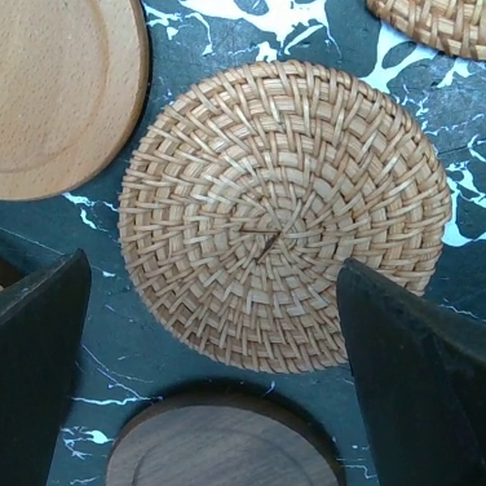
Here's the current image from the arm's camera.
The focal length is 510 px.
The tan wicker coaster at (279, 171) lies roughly 3.5 centimeters from the fingertips.
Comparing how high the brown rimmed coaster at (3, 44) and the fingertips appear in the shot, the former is higher.
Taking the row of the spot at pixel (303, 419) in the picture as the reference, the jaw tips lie above it.
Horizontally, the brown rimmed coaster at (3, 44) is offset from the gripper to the left.
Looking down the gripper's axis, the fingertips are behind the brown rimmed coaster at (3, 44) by 4.8 centimeters.
